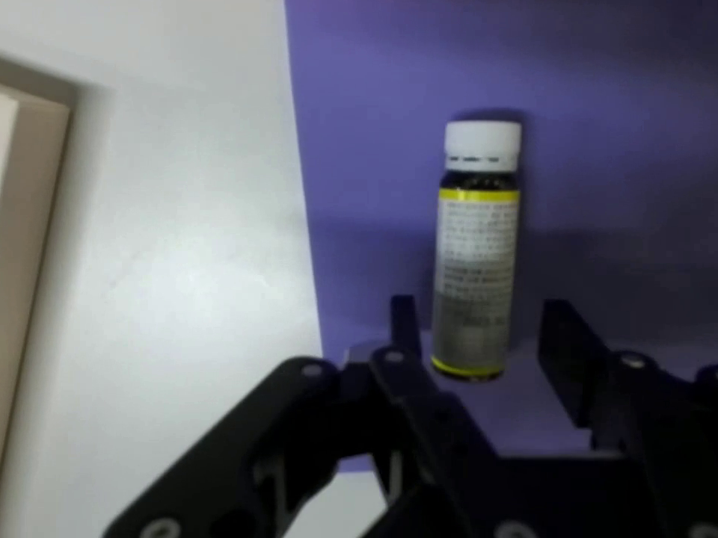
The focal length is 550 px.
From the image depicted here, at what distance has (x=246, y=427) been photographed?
0.100 metres

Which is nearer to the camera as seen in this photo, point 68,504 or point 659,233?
point 659,233

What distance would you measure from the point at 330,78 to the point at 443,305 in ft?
0.262

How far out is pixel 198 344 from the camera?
0.647 ft

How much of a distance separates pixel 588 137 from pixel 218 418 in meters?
0.161

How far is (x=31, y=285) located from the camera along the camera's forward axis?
7.50 inches

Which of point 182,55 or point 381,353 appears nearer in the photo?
point 381,353

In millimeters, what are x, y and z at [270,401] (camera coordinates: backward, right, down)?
(-108, -17, 26)

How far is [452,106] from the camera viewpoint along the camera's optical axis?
0.569 feet

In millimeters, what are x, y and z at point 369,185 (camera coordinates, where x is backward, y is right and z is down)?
(-181, 3, -28)

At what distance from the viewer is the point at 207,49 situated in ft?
0.567

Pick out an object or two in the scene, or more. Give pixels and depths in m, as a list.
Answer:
- purple paper (363, 149): 0.178 m
- box wall (25, 187): 0.172 m

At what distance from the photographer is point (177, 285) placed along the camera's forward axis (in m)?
0.192

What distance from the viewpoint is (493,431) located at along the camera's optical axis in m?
0.199

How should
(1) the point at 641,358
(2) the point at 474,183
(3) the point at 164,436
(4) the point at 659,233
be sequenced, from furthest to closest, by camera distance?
(3) the point at 164,436 > (4) the point at 659,233 > (2) the point at 474,183 > (1) the point at 641,358

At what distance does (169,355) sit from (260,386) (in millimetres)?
98

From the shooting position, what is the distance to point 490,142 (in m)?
0.159
